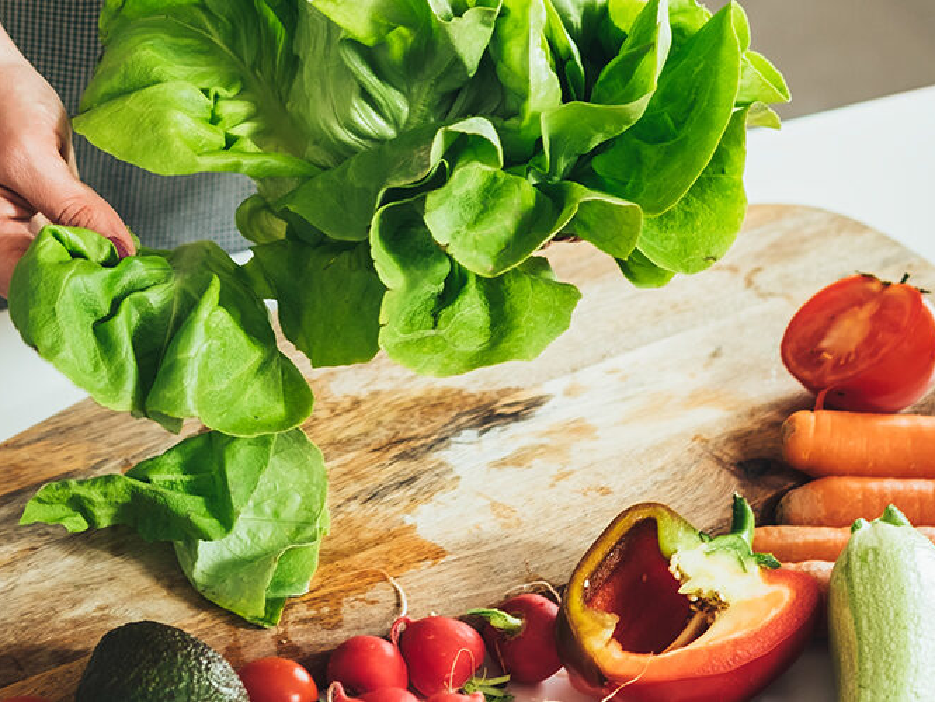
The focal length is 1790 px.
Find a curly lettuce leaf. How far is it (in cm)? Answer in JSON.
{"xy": [215, 515], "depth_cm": 78.4}
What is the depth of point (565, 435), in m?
0.88
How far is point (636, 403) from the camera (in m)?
0.90
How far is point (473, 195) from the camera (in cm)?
67.5
